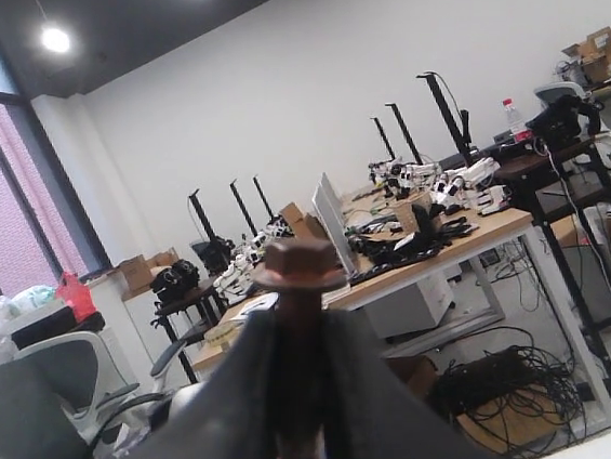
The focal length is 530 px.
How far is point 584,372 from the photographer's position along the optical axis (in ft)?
5.90

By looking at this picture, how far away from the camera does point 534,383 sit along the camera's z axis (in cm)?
180.3

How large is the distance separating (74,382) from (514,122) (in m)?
2.09

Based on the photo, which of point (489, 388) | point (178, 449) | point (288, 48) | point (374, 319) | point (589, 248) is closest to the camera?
point (178, 449)

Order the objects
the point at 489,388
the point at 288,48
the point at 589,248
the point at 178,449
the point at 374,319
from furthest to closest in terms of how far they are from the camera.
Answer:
1. the point at 288,48
2. the point at 374,319
3. the point at 589,248
4. the point at 489,388
5. the point at 178,449

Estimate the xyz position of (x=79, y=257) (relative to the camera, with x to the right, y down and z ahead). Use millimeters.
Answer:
(-1912, 231, 4517)

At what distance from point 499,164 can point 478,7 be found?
2916 mm

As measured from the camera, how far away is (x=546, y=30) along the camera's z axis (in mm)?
4280

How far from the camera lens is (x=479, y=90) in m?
4.45

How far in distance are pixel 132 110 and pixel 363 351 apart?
5.29 meters

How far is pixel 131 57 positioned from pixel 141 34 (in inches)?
9.16

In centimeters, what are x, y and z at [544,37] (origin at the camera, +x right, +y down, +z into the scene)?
(193.9, -155.9, 429.1)

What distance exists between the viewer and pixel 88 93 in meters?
5.00

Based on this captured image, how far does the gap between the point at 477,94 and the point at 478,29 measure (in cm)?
52.6

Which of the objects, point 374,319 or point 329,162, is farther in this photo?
point 329,162

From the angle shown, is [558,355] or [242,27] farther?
[242,27]

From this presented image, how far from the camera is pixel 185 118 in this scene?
16.091 ft

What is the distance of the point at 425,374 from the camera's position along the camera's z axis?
2124 mm

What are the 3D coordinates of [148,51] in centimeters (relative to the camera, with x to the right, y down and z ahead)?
(-143.1, -162.4, 477.2)

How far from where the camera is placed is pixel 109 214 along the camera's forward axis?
16.011ft

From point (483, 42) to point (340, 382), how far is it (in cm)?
479.3

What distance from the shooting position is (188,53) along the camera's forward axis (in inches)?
188.39

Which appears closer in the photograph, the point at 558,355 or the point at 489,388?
the point at 489,388
